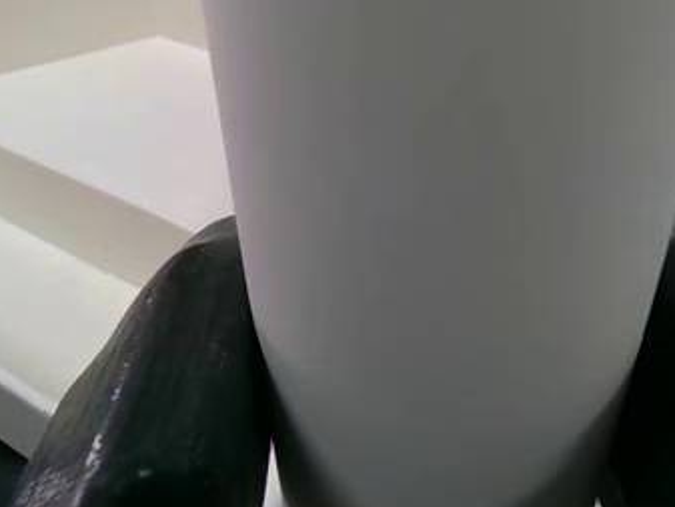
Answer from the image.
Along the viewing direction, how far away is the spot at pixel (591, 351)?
6.1 centimeters
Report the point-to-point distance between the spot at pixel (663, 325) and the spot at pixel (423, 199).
2.6 centimeters
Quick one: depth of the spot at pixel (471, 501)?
6.7 centimeters
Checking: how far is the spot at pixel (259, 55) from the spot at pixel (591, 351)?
3.3 centimeters
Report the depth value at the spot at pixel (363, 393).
6.2 centimeters
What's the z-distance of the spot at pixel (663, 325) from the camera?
6.5 centimeters
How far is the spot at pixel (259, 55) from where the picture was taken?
5.3 centimeters
